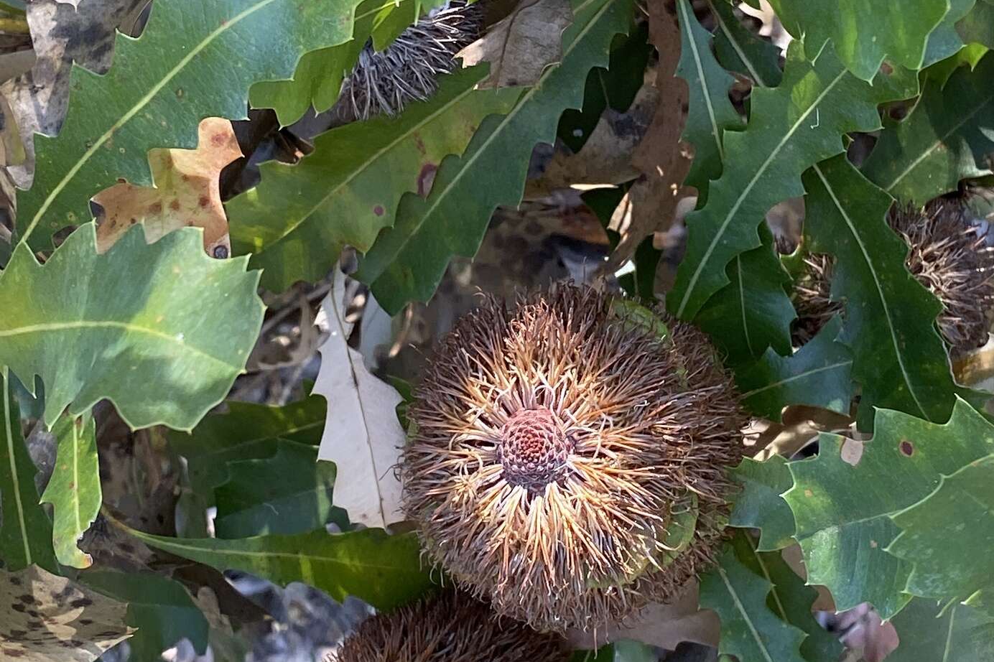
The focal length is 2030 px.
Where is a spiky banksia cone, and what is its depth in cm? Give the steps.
Pixel: (571, 458)
Endpoints: (456, 579), (694, 329)
Size in pixels = √((694 - 456)² + (579 - 329)²) = 345 px
Actual size ≈ 9.0 cm
Distance = focal length · actual size / size in pixels = 2030 · 9.0 / 345 = 53.0 cm
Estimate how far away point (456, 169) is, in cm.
60.3
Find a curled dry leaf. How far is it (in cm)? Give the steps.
Pixel: (358, 426)
Endpoints: (337, 279), (378, 526)
Size in pixels = √((378 - 337)² + (526 - 279)²) = 250 px
Actual size ≈ 7.5 cm
Distance = focal length · actual size / size in pixels = 2030 · 7.5 / 250 = 60.9 cm
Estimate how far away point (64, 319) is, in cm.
52.2
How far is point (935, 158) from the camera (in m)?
0.617
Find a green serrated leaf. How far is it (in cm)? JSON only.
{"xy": [192, 59], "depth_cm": 52.9}
